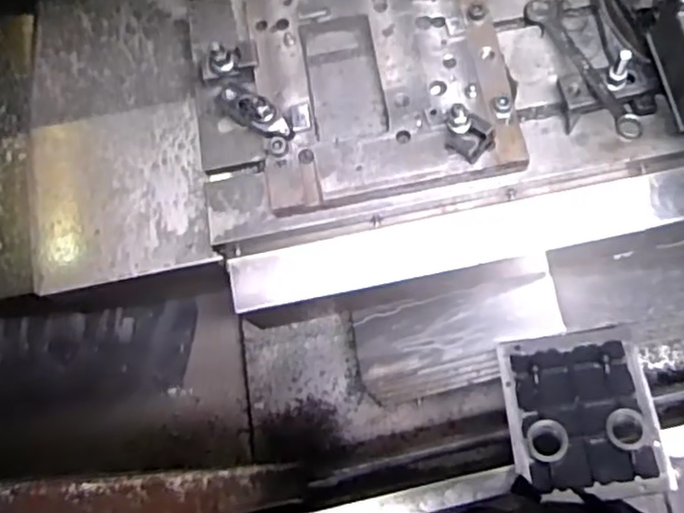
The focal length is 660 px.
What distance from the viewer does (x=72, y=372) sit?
4.303ft

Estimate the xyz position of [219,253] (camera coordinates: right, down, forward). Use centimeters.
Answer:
(-15.4, -0.6, 91.9)

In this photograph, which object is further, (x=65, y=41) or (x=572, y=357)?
(x=65, y=41)

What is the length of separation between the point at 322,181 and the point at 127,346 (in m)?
0.651

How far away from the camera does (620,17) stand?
2.695 ft

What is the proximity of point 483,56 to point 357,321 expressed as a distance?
0.488 m

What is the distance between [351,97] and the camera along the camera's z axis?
0.897 metres

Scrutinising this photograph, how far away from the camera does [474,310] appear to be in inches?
40.95

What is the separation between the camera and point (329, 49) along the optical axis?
932mm

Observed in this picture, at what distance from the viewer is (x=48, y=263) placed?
0.965 m

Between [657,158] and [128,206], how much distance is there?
71.8cm

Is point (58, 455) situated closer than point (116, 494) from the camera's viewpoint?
No

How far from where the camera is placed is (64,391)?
4.303 ft

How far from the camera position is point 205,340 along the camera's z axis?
1.293 metres

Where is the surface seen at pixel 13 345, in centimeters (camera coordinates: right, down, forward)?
(-57.7, 15.8, 133.9)

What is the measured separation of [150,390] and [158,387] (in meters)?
0.014

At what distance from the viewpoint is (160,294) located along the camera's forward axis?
1.320 m

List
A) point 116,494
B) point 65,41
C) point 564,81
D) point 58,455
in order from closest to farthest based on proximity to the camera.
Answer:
point 116,494 < point 564,81 < point 65,41 < point 58,455

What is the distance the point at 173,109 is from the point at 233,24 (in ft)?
0.484

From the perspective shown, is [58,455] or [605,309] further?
[58,455]

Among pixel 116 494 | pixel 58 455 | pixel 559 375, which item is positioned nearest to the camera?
pixel 116 494

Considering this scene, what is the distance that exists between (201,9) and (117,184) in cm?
28.0

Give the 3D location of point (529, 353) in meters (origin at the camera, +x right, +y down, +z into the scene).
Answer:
(0.280, 0.145, 0.944)
